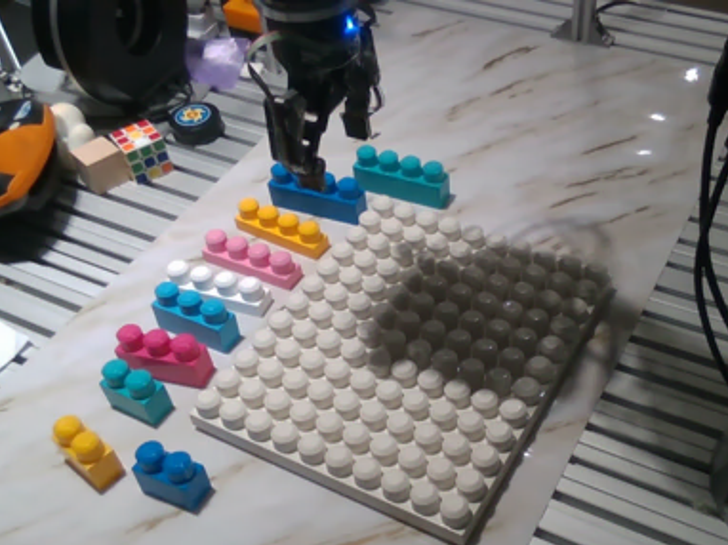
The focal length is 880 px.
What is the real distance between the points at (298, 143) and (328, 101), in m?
0.047
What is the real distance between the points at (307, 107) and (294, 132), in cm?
3.2
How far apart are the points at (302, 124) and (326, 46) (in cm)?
7.8
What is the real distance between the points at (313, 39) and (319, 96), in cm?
6.0
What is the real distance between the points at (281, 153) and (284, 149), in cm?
0.6
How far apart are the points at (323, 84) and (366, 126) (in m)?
0.099
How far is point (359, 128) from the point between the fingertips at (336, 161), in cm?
4.4
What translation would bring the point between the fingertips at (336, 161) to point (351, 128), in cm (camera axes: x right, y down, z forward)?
1.2, -3.6, 2.3
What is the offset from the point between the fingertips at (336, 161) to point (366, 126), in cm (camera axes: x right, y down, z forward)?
2.8, -3.5, 1.2
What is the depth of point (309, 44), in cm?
70.0
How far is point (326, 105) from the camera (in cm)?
75.3
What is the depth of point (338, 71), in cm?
76.3
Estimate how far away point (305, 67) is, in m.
0.716
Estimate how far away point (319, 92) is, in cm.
74.6
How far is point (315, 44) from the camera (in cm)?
70.1
